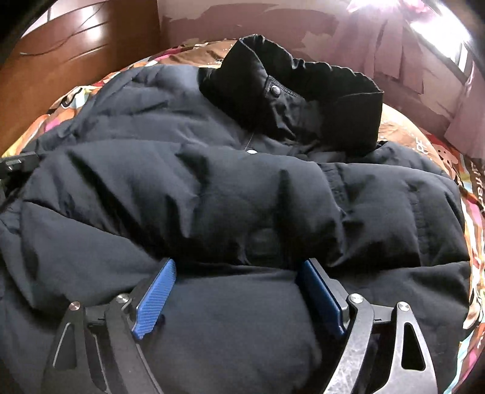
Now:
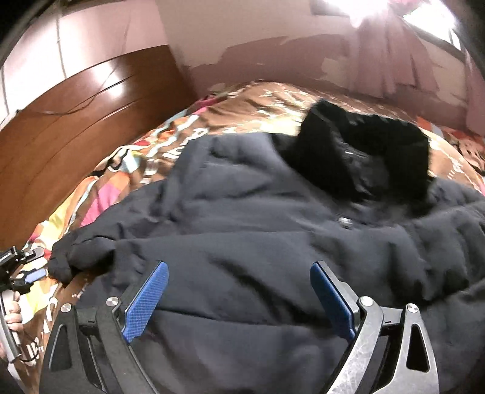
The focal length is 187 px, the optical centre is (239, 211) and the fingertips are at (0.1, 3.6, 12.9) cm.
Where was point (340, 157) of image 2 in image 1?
[261, 88]
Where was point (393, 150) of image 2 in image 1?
[335, 97]
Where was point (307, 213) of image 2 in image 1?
[198, 130]
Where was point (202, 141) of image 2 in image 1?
[135, 70]
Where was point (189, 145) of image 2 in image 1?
[120, 74]
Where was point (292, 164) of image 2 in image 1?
[204, 90]
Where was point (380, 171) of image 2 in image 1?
[312, 114]
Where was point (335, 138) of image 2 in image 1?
[260, 69]
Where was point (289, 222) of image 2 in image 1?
[171, 135]
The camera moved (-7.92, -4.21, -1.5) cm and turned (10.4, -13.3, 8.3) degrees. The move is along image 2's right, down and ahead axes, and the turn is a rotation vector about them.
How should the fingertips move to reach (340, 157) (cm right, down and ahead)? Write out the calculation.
Match in image 1: (261, 88)
Lens distortion: too large to triangulate
Depth by eye ≈ 20.5 cm
Right of the camera ≈ 12.8 cm
Down from the camera ≈ -6.8 cm
Offset = (right, down, depth) − fingertips = (12.8, -6.8, 20.5) − (0.1, 3.6, 12.9) = (12.7, -10.4, 7.6) cm
Between the fingers? no
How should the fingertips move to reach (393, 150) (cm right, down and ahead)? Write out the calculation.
Match in image 1: (335, 97)
Lens distortion: too large to triangulate
Depth by eye ≈ 18.6 cm
Right of the camera ≈ 21.8 cm
Down from the camera ≈ -8.6 cm
Offset = (right, down, depth) − fingertips = (21.8, -8.6, 18.6) − (0.1, 3.6, 12.9) = (21.7, -12.2, 5.7) cm
Between the fingers? no
